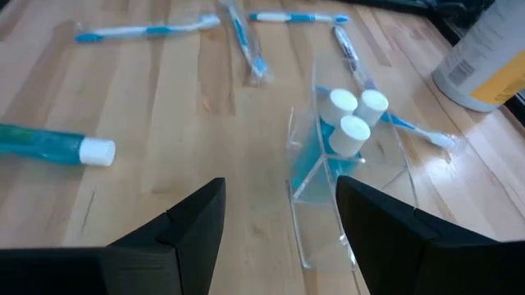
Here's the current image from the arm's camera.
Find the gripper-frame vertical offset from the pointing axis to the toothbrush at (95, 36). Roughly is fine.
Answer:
66 mm up
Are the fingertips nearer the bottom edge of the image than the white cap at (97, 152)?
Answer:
Yes
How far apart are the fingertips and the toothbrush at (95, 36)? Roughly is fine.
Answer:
Roughly 331 mm
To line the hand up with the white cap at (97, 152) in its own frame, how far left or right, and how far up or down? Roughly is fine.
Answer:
145 mm to the left, then 26 mm down
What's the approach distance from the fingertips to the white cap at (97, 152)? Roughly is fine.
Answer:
Roughly 105 mm
